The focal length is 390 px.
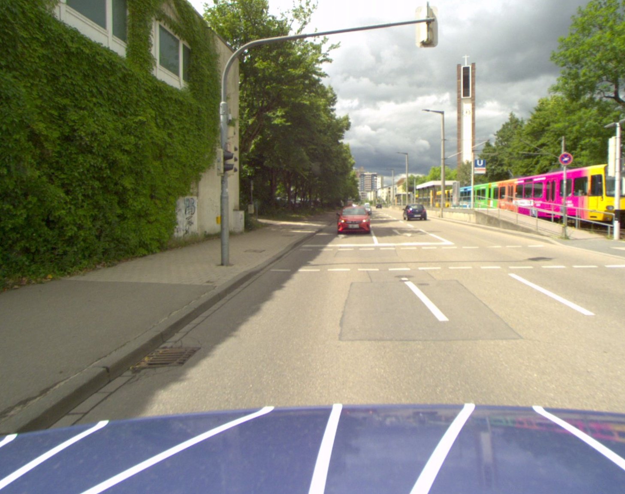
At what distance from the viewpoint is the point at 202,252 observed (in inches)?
503

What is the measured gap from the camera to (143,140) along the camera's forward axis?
10216mm

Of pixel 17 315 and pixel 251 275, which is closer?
pixel 17 315

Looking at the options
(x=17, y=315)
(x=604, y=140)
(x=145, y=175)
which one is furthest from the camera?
(x=604, y=140)

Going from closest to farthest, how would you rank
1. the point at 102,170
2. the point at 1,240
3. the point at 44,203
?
1. the point at 1,240
2. the point at 44,203
3. the point at 102,170

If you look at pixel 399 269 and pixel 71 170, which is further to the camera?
pixel 399 269

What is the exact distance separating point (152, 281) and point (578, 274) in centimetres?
917

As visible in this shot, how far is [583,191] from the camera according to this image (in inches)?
822

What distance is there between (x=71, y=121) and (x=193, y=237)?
656 centimetres

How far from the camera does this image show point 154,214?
11350 mm

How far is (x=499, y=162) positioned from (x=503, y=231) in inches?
1355

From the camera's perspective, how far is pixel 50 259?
26.1 ft

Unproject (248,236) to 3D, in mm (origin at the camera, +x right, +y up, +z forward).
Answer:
(-2943, 574, 18630)

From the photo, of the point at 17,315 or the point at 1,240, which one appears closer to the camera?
the point at 17,315

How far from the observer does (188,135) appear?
13.6 m

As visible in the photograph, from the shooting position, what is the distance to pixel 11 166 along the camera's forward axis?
6.54 meters

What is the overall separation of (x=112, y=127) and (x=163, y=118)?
2.35 metres

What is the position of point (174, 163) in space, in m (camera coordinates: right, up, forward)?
(-4.28, 2.66, 12.45)

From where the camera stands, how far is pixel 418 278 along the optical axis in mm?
8715

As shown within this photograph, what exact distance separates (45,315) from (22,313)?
34 cm

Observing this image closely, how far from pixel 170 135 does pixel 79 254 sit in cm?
486

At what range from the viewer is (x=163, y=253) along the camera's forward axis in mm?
11872

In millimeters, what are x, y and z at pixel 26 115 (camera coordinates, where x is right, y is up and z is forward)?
(-4717, 2198, 6661)
